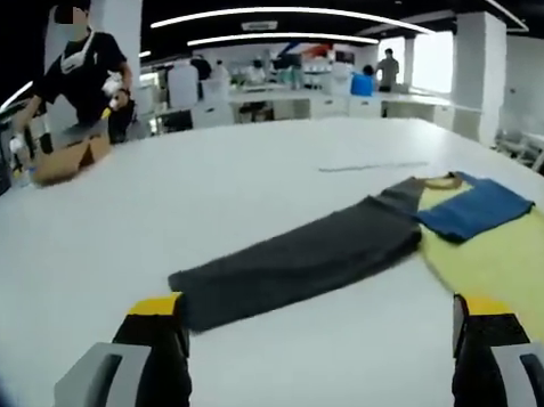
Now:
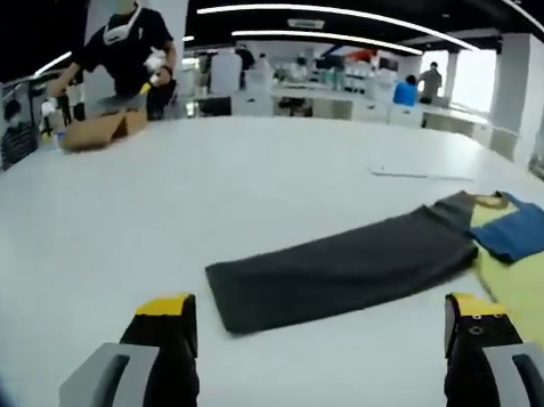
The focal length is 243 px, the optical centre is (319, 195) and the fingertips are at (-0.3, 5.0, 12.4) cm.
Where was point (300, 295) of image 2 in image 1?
[254, 291]
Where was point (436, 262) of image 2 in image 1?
[379, 249]
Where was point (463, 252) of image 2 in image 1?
[405, 237]
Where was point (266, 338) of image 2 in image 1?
[228, 331]
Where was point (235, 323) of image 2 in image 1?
[202, 321]
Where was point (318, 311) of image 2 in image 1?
[271, 304]
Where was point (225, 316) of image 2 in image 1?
[192, 316]
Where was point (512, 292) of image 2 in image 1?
[462, 270]
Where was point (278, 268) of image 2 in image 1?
[233, 269]
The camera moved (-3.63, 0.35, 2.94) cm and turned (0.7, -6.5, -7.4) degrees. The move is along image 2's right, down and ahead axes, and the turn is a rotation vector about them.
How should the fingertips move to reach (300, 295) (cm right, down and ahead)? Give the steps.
Same point in image 1: (254, 291)
Lens distortion: too large to triangulate
Depth ≈ 20.5 cm
Right of the camera ≈ -1.7 cm
Down from the camera ≈ 9.0 cm
Offset = (right, down, depth) - fingertips = (-1.7, 9.0, 20.5) - (-0.3, 5.0, 12.4) = (-1.4, 4.0, 8.1) cm
Between the fingers? no
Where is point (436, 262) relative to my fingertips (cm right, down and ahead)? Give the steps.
Same point in image 1: (379, 249)
Lens distortion: too large to triangulate
Depth ≈ 24.7 cm
Right of the camera ≈ 13.3 cm
Down from the camera ≈ 7.7 cm
Offset = (right, down, depth) - fingertips = (13.3, 7.7, 24.7) - (-0.3, 5.0, 12.4) = (13.6, 2.7, 12.3) cm
Between the fingers? no
